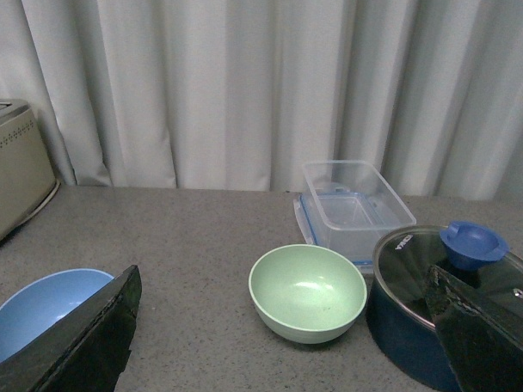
Input: How far does the green bowl @ 308,292 sit to either side of the jaws in metres? No need to be exact.
Output: I'd say 0.07 m right.
Input: Would moving the gripper 0.2 m in its pointing direction leave it still before the green bowl @ 308,292?
Output: Yes.
